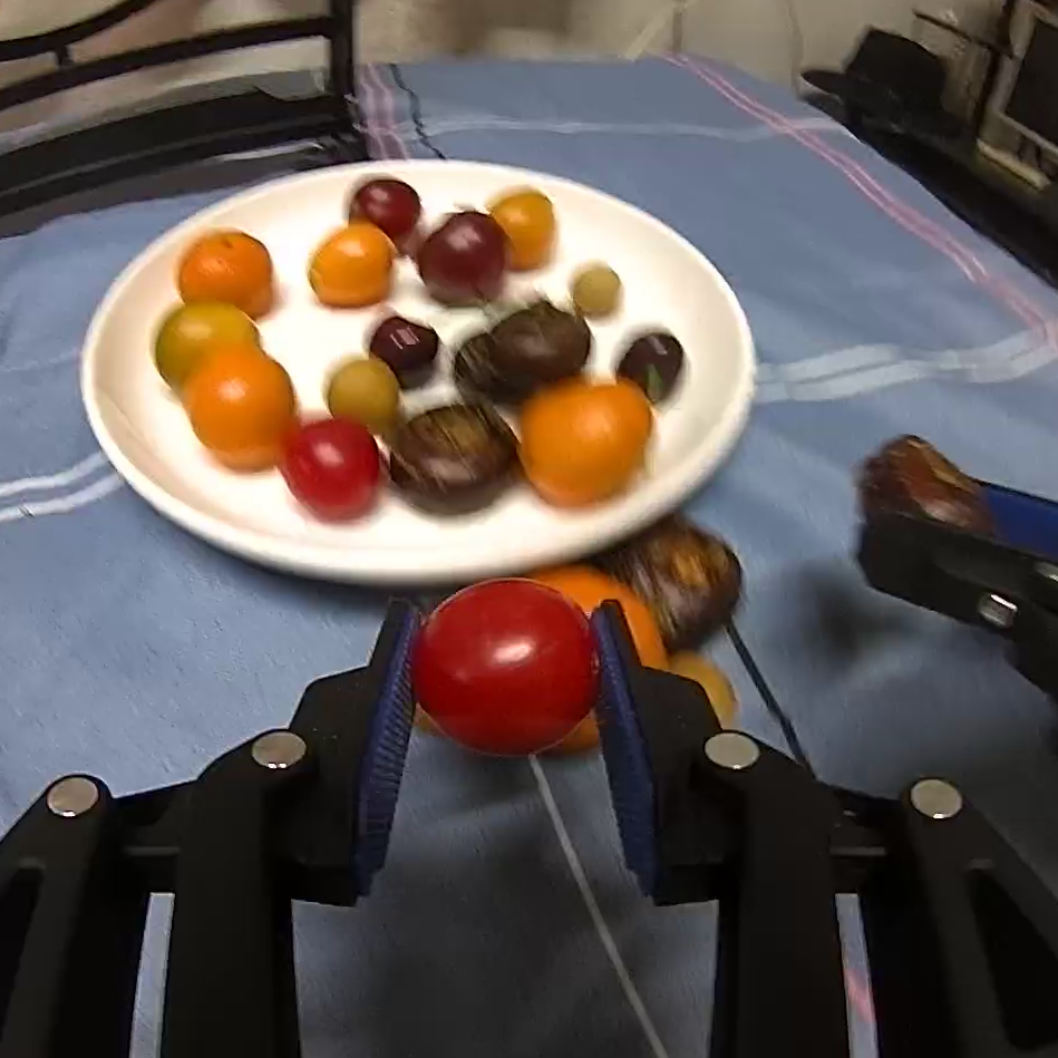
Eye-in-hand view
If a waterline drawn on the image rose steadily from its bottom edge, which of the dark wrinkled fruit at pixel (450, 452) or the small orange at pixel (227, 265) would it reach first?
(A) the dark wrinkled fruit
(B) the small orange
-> (A)
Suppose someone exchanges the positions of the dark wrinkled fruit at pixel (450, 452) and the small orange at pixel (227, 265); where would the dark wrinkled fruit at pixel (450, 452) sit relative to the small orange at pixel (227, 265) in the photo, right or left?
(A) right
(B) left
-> (B)
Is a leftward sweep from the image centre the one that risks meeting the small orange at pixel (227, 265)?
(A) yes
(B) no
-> (A)
